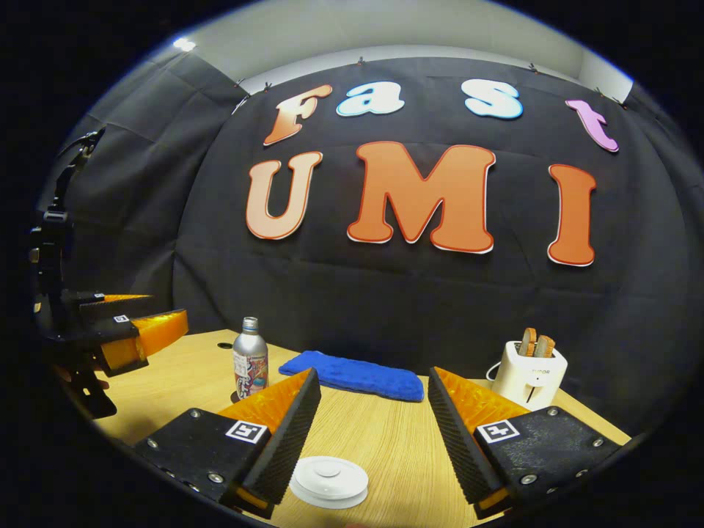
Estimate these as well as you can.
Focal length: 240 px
what is distance between the table at (384, 440) and pixel (267, 178)
about 84.9 centimeters

What's the 3D distance pixel (243, 411) to pixel (284, 318)?
about 61.0 centimeters

How much distance separates the camera from the table at (384, 440)?
about 27.2 centimeters

please estimate depth for pixel (267, 178)
about 70.6 centimeters

How far is pixel (482, 225) from me, looking through this camera?
about 44.9 centimeters

Pixel (284, 318) is it farther from camera than pixel (243, 411)? Yes or no?
yes

